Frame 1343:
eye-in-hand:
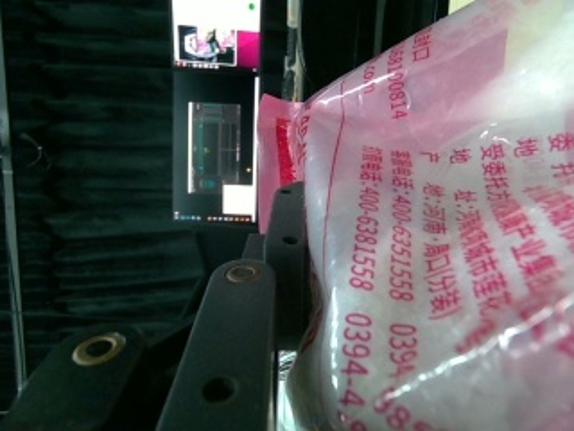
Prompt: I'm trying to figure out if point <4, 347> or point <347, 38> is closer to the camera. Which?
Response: point <347, 38>

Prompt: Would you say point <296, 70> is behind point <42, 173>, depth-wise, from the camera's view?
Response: nope

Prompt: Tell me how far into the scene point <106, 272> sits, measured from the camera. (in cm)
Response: approximately 219 centimetres

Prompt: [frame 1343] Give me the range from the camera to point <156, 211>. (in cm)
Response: approximately 212 centimetres

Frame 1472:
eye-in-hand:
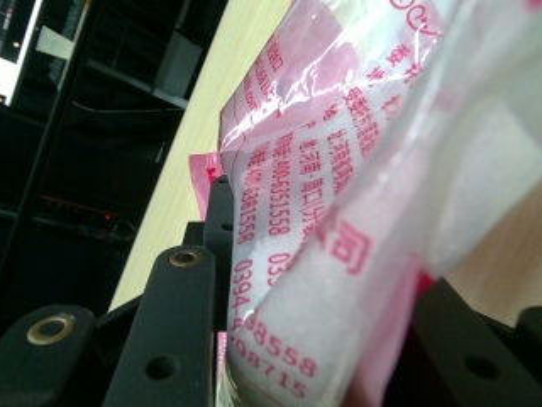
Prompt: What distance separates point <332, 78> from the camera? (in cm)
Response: approximately 9 centimetres

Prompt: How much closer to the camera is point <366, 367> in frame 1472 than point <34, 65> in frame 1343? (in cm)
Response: 199 centimetres

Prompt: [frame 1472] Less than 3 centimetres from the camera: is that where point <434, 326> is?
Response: nope

